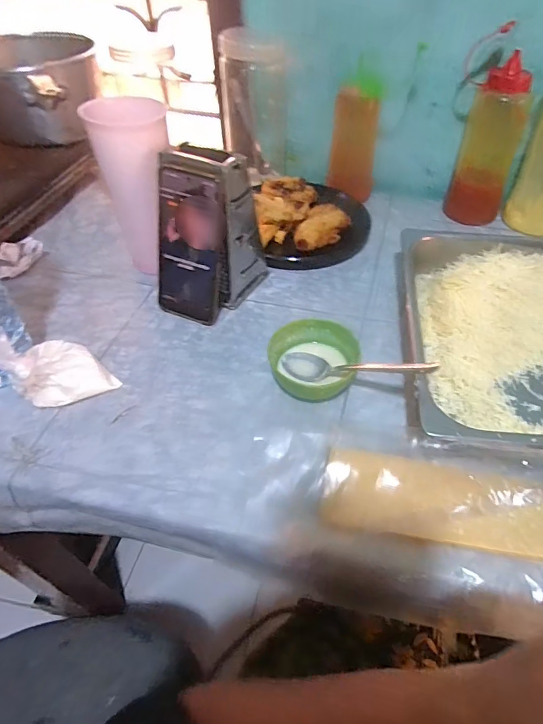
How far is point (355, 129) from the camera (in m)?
0.676
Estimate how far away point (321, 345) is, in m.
0.449
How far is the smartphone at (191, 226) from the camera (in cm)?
50.6
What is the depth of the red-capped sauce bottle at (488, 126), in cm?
66.6
